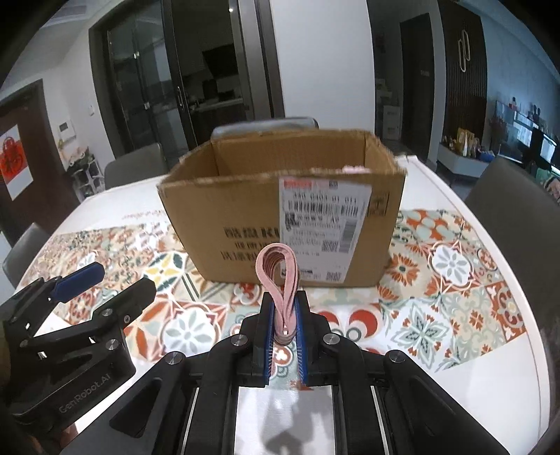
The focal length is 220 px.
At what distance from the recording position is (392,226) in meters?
0.178

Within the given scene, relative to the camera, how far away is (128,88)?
1088mm

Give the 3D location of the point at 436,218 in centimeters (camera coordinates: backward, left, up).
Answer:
(-32.6, -28.6, 4.2)

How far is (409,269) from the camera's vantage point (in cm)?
25.8

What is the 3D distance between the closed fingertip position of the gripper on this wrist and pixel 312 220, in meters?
0.082

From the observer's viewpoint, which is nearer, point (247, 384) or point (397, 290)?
point (247, 384)

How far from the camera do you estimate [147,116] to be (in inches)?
50.75

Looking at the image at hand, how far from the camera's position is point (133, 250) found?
1.181 feet

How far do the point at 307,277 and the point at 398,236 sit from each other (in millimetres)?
172

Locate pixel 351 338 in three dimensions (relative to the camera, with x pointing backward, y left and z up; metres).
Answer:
(-0.203, -0.071, -0.102)

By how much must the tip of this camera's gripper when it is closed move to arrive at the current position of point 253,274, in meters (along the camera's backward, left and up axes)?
(-0.123, 0.037, -0.003)

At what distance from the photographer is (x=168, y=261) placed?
32.2 cm

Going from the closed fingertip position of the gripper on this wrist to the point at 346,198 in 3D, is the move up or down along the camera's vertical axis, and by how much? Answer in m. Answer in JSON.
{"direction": "up", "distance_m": 0.071}

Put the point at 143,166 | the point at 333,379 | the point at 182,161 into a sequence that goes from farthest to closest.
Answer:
1. the point at 143,166
2. the point at 182,161
3. the point at 333,379

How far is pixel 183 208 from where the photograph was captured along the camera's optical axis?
0.193 metres

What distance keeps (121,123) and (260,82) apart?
4.189 feet

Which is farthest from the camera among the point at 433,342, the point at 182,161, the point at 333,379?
the point at 182,161

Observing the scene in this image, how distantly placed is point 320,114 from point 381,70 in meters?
2.793

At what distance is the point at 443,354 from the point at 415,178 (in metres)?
0.421

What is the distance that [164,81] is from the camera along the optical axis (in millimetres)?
2129

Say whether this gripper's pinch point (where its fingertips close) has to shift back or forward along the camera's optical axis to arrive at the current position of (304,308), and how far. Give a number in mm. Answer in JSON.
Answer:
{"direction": "back", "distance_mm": 28}

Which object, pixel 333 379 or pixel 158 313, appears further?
pixel 158 313

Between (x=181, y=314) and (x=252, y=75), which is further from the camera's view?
(x=252, y=75)

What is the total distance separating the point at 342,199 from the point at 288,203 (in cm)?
4.4

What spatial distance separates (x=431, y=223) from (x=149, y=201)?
0.675 m

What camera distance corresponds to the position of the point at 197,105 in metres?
2.921

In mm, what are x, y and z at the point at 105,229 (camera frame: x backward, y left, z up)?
(-450, 497, 34)
